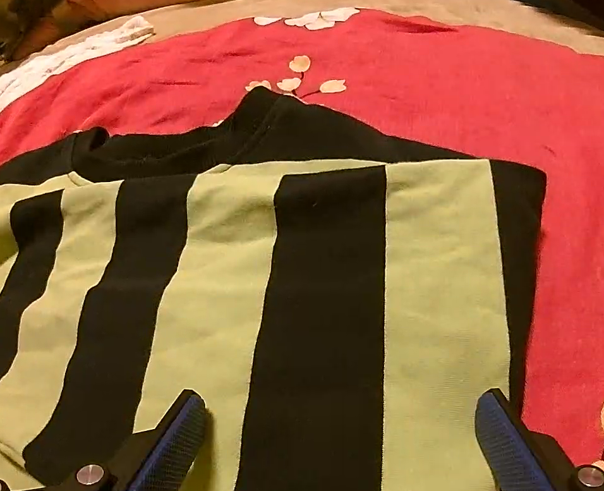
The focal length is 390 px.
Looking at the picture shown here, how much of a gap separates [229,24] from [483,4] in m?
0.352

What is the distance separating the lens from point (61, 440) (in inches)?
4.50

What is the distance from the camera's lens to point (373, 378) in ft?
0.367

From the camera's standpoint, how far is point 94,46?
0.520 m

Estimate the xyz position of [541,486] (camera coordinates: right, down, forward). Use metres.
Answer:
(0.048, 0.048, 0.057)

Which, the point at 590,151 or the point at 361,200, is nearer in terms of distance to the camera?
the point at 361,200

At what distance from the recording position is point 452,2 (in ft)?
1.406

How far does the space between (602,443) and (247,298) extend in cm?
13.9

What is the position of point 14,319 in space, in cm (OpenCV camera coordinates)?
(-14.6, 3.1, 15.3)

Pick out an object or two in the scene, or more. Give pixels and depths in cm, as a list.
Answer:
- sweater (274, 285): 14.3 cm

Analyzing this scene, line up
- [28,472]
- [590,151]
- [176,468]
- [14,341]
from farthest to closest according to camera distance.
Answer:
[590,151] → [14,341] → [28,472] → [176,468]

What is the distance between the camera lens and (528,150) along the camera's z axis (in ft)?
0.601

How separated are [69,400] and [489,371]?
0.155 metres

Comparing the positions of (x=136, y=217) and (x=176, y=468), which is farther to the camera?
(x=136, y=217)

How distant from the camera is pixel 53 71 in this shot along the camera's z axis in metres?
0.490

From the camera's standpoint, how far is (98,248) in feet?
0.562

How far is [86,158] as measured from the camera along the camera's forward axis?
0.734 ft
